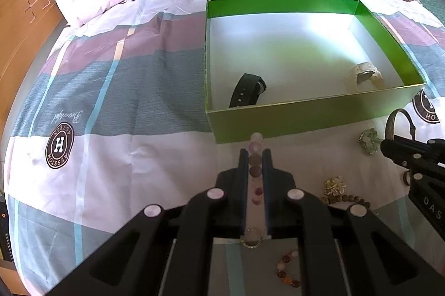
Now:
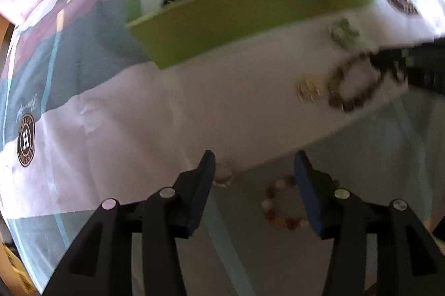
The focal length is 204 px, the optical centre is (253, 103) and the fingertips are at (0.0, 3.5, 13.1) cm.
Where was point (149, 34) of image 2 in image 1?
[219, 119]
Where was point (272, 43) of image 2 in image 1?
[313, 143]
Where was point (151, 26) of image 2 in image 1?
[223, 115]
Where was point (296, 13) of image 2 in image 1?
[337, 120]
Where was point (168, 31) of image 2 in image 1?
[237, 123]
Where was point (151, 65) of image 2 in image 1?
[209, 136]
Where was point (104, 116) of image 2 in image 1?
[155, 165]
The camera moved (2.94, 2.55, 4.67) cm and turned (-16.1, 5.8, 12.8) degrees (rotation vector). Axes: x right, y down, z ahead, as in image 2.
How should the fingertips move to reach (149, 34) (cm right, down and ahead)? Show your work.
Same point in image 1: (219, 119)
Lens distortion: too large to triangulate
Depth by eye ~ 13.4 cm
Right of the camera ~ -7.9 cm
Down from the camera ~ -5.2 cm
From the fingertips = (right, down, depth) - fingertips = (-7.9, -5.2, 13.4) - (0.0, 3.5, 13.1) = (-7.9, -8.7, 0.3) cm
Would the fingertips close on that exact spot? no
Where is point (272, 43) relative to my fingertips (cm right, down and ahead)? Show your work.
Same point in image 1: (313, 143)
Lens distortion: too large to triangulate
Depth by eye ~ 19.4 cm
Right of the camera ~ 1.9 cm
Down from the camera ~ -5.9 cm
From the fingertips = (right, down, depth) - fingertips = (1.9, -5.9, 19.4) - (0.0, 3.5, 13.1) = (1.9, -9.4, 6.3) cm
Would the fingertips close on that exact spot? no
